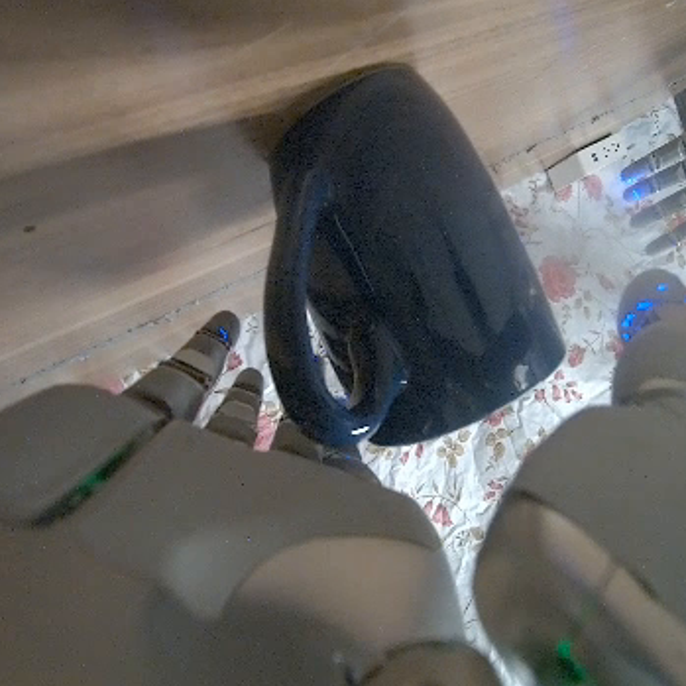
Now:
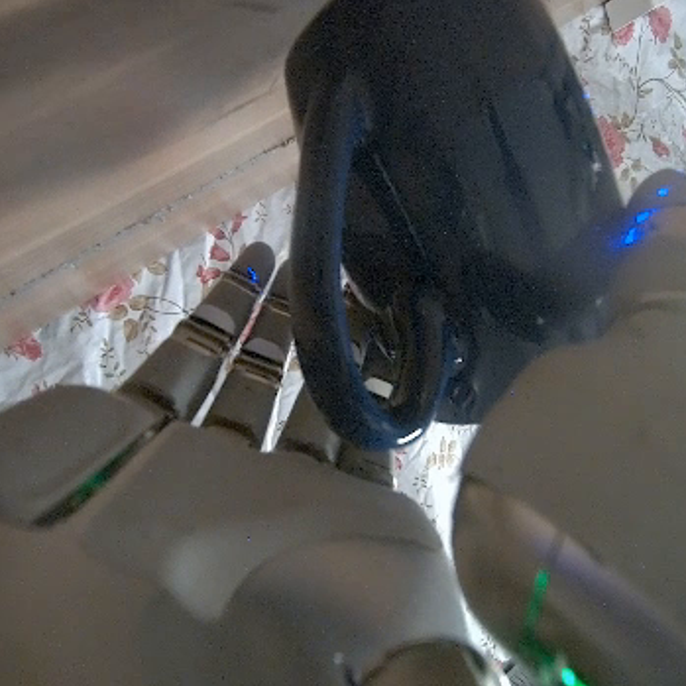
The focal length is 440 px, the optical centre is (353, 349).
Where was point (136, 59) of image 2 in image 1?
[180, 194]
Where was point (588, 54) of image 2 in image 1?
[537, 206]
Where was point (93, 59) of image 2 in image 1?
[150, 192]
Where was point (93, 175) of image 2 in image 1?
[121, 279]
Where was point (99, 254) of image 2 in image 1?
[100, 353]
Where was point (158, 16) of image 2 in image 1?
[202, 166]
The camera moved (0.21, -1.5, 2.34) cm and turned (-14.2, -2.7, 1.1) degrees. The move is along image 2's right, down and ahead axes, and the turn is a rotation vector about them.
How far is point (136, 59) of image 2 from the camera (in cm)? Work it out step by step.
Match in image 1: (180, 194)
Lens distortion: small, but non-square pixels can throw off triangulation
Depth ≈ 11.3 cm
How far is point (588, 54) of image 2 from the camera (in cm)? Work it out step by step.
Match in image 1: (537, 206)
Lens distortion: small, but non-square pixels can throw off triangulation
Depth ≈ 66.2 cm
